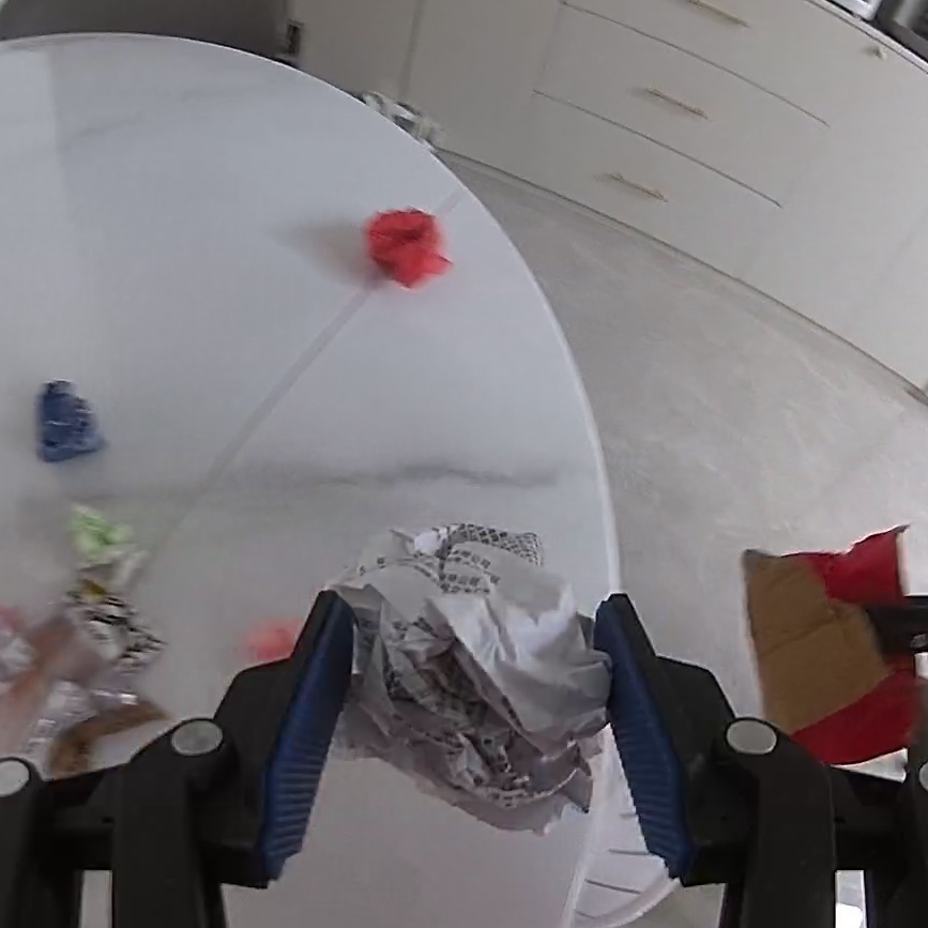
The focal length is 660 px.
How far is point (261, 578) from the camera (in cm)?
29.0
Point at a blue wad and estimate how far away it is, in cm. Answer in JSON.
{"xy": [64, 426], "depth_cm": 27.9}
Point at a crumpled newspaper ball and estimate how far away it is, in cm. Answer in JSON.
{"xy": [475, 688], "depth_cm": 10.6}
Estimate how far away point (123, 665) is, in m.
0.241
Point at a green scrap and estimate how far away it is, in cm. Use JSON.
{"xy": [103, 534], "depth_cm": 25.8}
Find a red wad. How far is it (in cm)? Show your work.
Location: (408, 247)
Endpoints: (367, 259), (444, 237)
Apparent span = √((444 − 367)² + (259 − 237)²) = 80 px
True span ≈ 5.2 cm
Depth = focal length × true span / apparent span = 660 × 5.2 / 80 = 42.9 cm
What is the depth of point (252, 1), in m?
0.683
